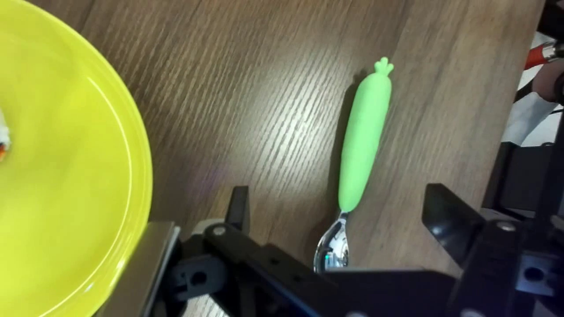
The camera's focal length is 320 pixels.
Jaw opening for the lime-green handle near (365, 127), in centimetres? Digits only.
2.3
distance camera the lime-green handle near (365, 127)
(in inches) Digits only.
8.2
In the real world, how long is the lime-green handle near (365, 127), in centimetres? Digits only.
10.6
